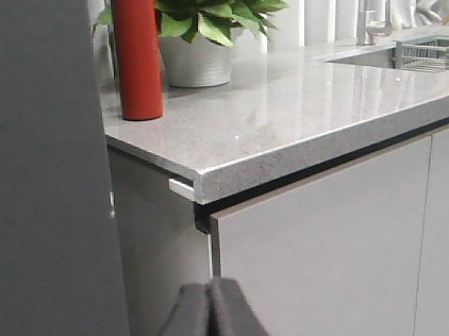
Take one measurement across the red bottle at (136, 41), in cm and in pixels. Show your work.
True span ~ 6.9 cm
Edge pixels: (115, 44), (157, 40)
Span in the image = sqrt((157 - 115)**2 + (44 - 40)**2) = 42 px
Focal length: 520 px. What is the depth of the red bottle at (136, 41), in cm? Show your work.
Distance = focal length * true span / span in the image = 520 * 6.9 / 42 = 85.4 cm
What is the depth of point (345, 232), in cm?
83.7
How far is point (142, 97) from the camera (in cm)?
87.8
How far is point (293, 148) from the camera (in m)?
0.734
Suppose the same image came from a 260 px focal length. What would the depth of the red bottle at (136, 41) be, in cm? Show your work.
Distance = focal length * true span / span in the image = 260 * 6.9 / 42 = 42.7 cm
